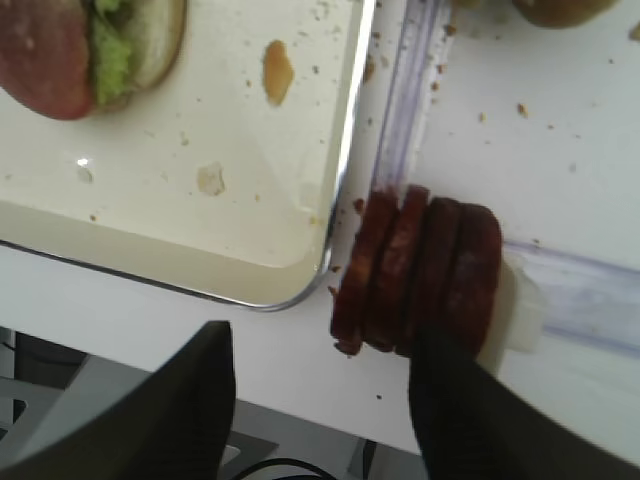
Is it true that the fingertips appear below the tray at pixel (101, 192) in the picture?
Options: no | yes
yes
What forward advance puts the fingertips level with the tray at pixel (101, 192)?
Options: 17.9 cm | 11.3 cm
11.3 cm
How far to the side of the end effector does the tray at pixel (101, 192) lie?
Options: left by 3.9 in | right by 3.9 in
left by 3.9 in
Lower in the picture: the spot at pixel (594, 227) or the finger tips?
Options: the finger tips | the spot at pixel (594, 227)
the finger tips
